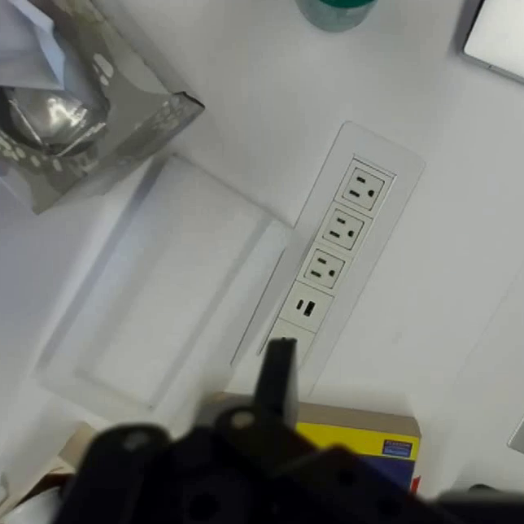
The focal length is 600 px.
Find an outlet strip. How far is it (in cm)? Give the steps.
Pixel: (369, 173)
Endpoints: (284, 252), (361, 291)
Apparent span = √((361 - 284)² + (291 - 252)²) = 86 px
Real span ≈ 7.6 cm
Depth = focal length · real span / apparent span = 600 · 7.6 / 86 = 53.0 cm
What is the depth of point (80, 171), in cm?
35.7
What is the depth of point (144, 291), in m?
0.509
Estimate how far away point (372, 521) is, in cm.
8.3
